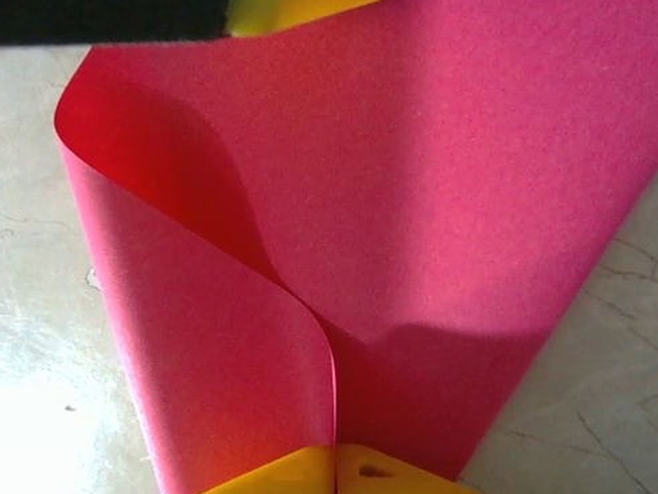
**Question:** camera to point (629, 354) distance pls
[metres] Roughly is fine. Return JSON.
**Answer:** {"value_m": 0.07}

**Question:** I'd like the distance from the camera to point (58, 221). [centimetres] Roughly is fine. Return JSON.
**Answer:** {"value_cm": 12}

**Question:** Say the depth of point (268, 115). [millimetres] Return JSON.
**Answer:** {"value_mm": 90}

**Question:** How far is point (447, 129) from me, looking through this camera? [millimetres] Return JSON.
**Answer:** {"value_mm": 77}

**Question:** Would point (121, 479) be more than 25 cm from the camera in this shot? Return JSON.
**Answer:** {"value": false}

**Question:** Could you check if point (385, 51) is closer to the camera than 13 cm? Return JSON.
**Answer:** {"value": true}

